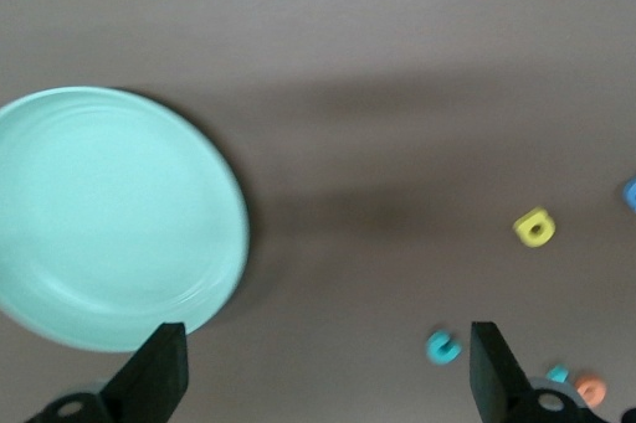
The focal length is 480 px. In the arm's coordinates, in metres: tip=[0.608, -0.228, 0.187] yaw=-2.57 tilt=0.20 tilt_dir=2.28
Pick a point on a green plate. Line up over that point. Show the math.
Green plate: at (103, 222)
Spot straight below the gripper: (338, 160)
Offset right in the image ~ -0.174 m
Offset up in the image ~ -0.041 m
Image right, in the arm's axes = (cos(yaw), sin(yaw)) = (cos(-2.57), sin(-2.57)) = (-0.841, -0.541)
Image up, in the arm's axes = (-sin(yaw), cos(yaw)) = (0.541, -0.841)
Move = offset right * image right + offset up * image up = -0.174 * (-0.841, -0.541) + (-0.041) * (0.541, -0.841) = (0.124, 0.129) m
New position = tip + move = (0.608, -0.228) + (0.124, 0.129) = (0.732, -0.099) m
Distance to move = sqrt(0.124**2 + 0.129**2) = 0.179 m
Already lined up (within 0.02 m)? 0.179 >= 0.02, so no
